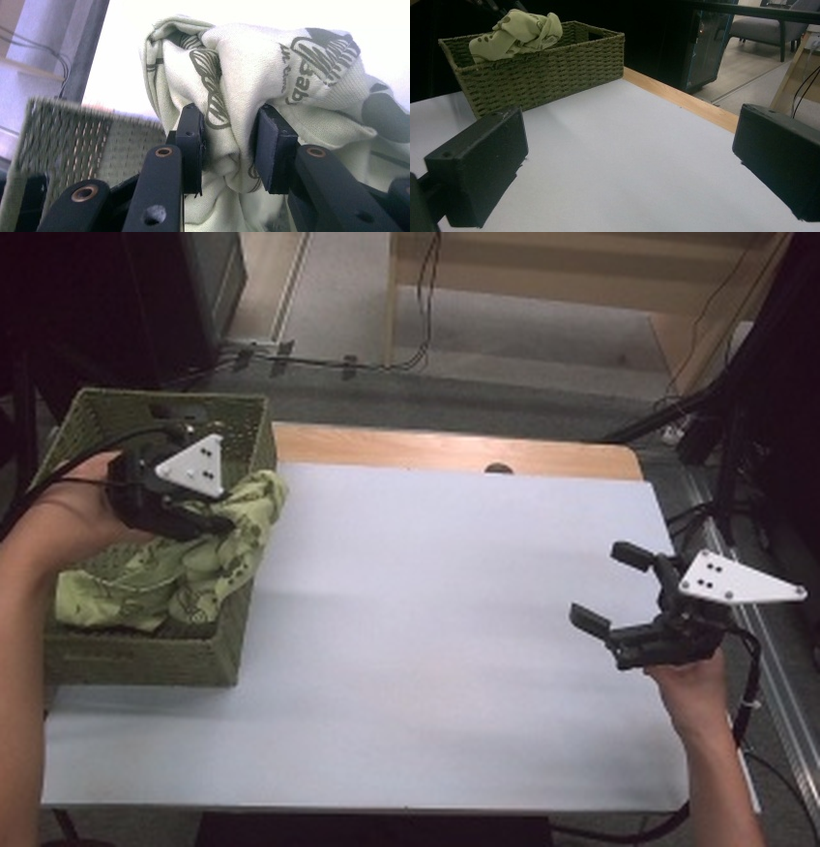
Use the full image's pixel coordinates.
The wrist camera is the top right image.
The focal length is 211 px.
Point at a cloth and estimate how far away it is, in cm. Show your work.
Position in the image: (519, 32)
Edge pixels: (469, 43), (559, 21)
Apparent size = sqrt((559 - 469)**2 + (43 - 21)**2) = 93 px
Actual size ~ 15.3 cm
Depth = focal length * actual size / apparent size = 211 * 15.3 / 93 = 34.7 cm
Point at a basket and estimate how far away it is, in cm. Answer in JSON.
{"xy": [556, 68], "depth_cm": 45.9}
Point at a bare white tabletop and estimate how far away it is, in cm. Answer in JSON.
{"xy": [618, 164], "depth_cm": 33.3}
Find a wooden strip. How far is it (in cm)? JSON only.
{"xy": [681, 100], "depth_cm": 54.3}
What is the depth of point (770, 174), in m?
0.08
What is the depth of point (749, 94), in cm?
198.5
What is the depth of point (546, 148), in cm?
36.4
